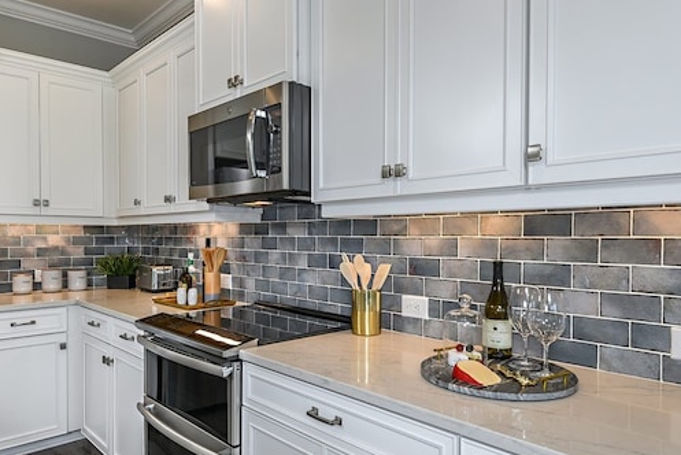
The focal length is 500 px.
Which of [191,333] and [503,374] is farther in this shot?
[191,333]

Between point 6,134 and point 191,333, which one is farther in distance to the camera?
point 6,134

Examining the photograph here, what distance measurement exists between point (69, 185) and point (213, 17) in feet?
5.74

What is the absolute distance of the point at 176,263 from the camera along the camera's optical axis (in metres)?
3.44

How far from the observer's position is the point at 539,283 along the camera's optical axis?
1.61 meters

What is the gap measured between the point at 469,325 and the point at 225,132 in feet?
4.28

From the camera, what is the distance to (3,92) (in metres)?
3.07

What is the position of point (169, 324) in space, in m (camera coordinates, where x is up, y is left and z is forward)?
(-0.42, 0.74, 2.11)

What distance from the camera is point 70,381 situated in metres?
2.98

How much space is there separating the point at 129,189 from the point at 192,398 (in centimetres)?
187

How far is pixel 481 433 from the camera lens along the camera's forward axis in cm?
104

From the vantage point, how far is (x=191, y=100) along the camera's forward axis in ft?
8.86

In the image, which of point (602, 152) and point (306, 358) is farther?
point (306, 358)

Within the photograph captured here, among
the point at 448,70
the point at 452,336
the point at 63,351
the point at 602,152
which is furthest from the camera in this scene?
the point at 63,351

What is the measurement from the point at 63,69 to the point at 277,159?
2.25 m

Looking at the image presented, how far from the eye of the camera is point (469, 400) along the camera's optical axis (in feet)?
3.96

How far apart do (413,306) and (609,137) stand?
1.01 meters

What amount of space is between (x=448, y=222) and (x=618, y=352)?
0.70 meters

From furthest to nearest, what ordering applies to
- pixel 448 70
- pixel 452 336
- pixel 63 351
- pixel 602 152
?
1. pixel 63 351
2. pixel 452 336
3. pixel 448 70
4. pixel 602 152

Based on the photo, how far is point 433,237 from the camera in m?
1.92

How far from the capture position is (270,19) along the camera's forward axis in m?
2.04

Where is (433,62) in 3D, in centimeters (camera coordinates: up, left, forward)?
(49, -28, 153)

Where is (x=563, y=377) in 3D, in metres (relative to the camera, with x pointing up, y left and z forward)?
(-0.40, -0.59, 1.32)
